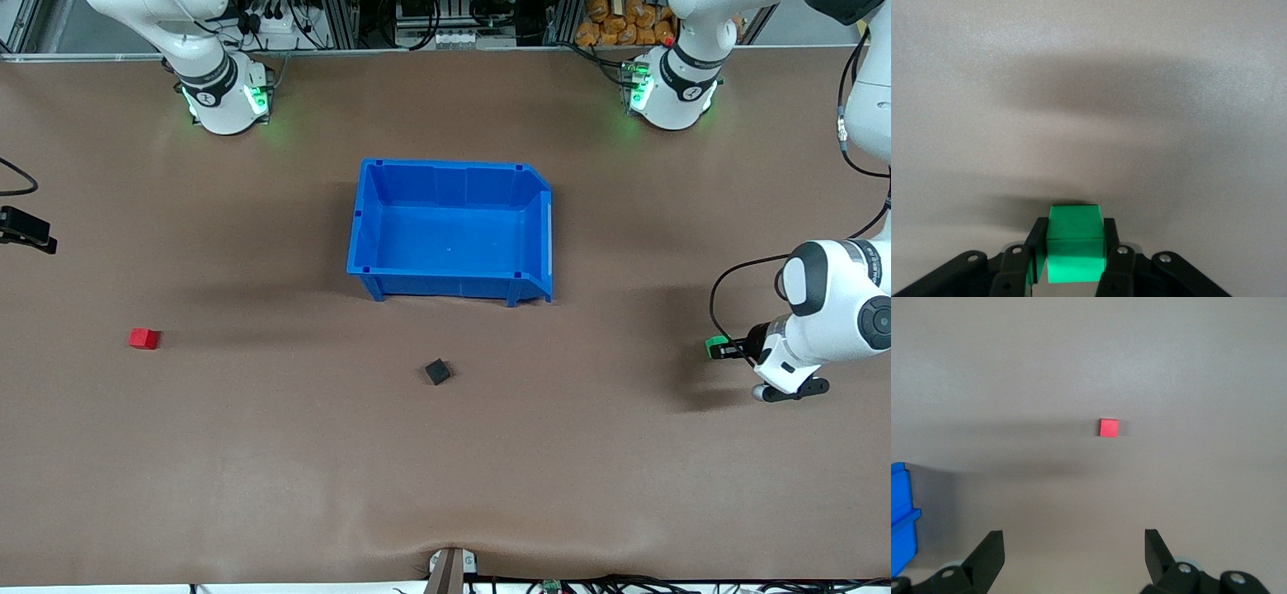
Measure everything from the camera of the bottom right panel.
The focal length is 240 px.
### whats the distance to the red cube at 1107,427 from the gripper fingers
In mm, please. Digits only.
352

